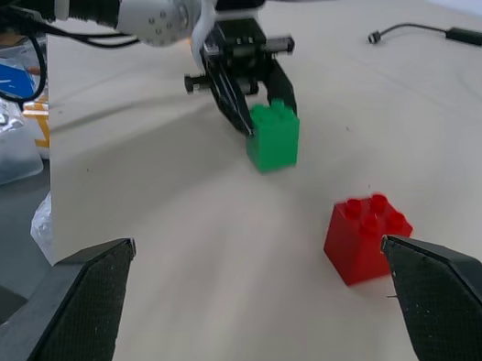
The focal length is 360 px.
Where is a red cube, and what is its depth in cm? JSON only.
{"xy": [361, 220], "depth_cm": 18.6}
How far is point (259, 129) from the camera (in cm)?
25.9
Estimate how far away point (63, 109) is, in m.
0.36
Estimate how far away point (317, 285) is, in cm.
20.1
